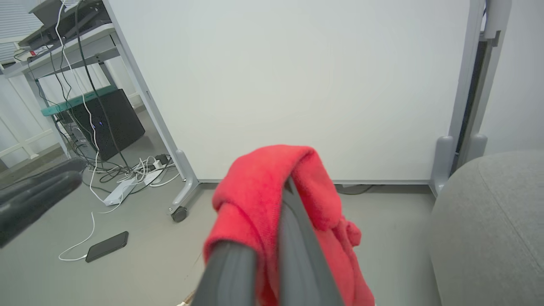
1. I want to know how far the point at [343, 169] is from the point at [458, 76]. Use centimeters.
In the real scene, the point at [343, 169] and the point at [458, 76] are separated by 39.8 centimeters, point to point.
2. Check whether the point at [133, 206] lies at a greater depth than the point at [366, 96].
yep
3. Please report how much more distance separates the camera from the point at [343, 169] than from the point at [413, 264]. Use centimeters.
The depth of the point at [343, 169] minus the depth of the point at [413, 264] comes out to 19.5 centimeters.
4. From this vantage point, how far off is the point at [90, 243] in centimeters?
From where the picture was taken, the point at [90, 243] is about 87.3 centimeters away.
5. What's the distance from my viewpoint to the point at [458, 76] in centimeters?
The estimated depth of the point at [458, 76] from the camera is 48.9 centimeters.
